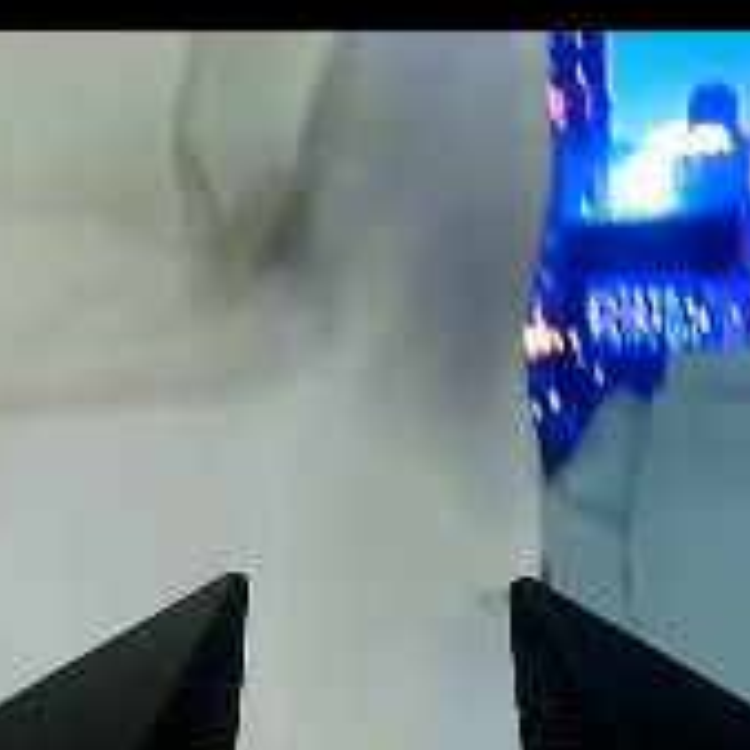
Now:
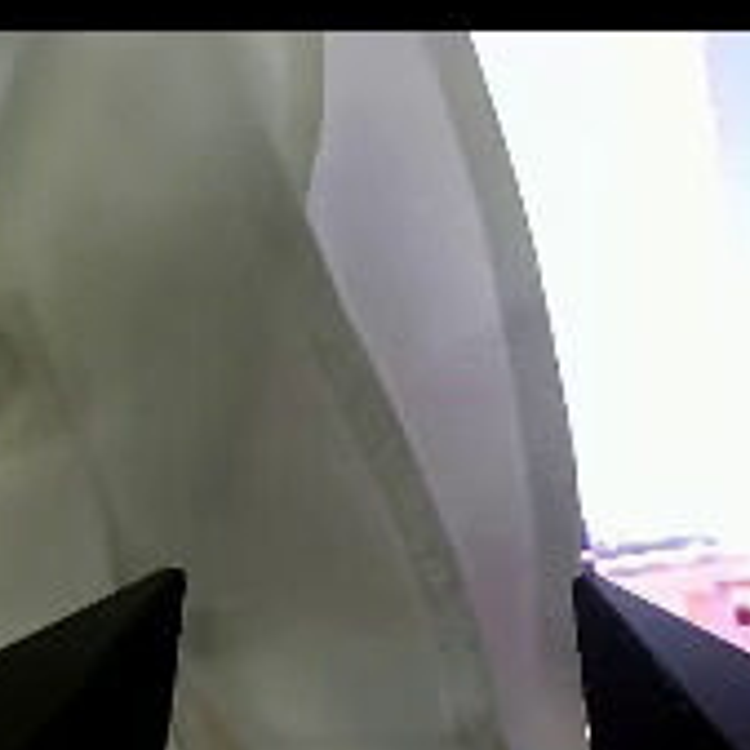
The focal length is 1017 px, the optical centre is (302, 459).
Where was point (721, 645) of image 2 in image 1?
on the gripper
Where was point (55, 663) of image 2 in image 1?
on the gripper
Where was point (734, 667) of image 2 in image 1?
on the gripper
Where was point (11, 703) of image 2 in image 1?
on the gripper
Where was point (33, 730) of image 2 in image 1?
on the gripper
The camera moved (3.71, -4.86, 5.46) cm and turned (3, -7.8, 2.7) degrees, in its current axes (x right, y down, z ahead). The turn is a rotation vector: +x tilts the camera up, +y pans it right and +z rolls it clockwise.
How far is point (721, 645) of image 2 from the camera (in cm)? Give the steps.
Same point in image 1: it moves with the camera, so can't triangulate
Depth by eye ~ 14.0 cm
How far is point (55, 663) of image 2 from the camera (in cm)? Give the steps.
Same point in image 1: it moves with the camera, so can't triangulate
Depth by eye ~ 13.1 cm
